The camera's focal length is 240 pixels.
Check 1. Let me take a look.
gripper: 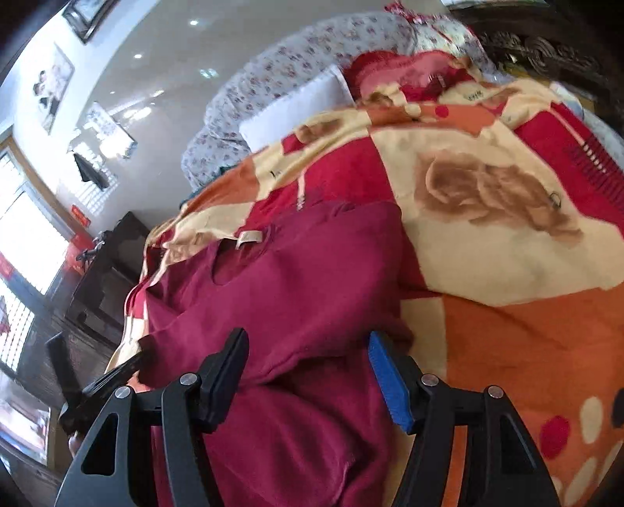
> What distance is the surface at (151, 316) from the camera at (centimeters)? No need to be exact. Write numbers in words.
Thirty-three centimetres.
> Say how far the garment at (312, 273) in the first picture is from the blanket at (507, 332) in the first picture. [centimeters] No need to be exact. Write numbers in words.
Fifteen centimetres.
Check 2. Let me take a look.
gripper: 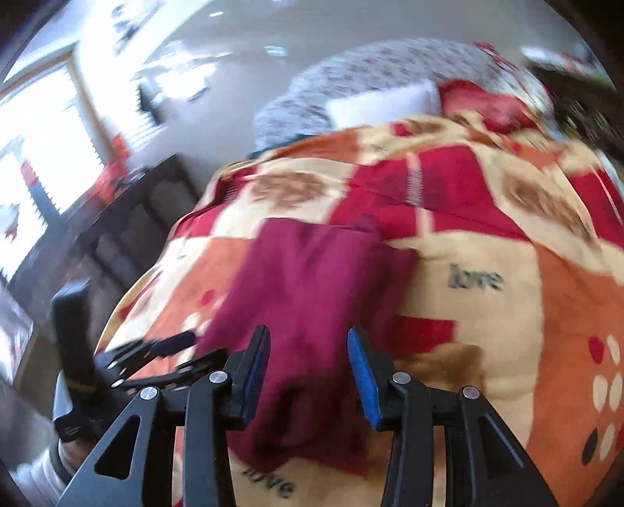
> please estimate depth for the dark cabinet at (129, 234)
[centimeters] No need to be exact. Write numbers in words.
One hundred ninety-one centimetres.
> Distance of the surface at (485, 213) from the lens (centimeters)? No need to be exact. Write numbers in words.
Twenty-four centimetres.
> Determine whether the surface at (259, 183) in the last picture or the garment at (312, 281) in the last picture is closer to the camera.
The garment at (312, 281) in the last picture.
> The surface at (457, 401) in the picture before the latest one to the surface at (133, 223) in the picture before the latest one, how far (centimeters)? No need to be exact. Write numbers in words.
Two hundred ten centimetres.
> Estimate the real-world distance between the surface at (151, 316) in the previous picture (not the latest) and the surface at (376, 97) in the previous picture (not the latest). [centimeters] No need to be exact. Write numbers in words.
Seventy-six centimetres.
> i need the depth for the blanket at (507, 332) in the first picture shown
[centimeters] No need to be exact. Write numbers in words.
Eleven centimetres.
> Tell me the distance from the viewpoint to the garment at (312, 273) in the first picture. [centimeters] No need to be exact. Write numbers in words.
Nineteen centimetres.
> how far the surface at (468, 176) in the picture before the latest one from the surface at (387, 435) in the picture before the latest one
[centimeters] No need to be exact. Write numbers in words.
Twenty-eight centimetres.
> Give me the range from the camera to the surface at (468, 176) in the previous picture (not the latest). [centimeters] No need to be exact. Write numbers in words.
Twenty-two centimetres.
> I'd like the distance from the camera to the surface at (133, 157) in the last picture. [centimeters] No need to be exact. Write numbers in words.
One hundred sixty-nine centimetres.
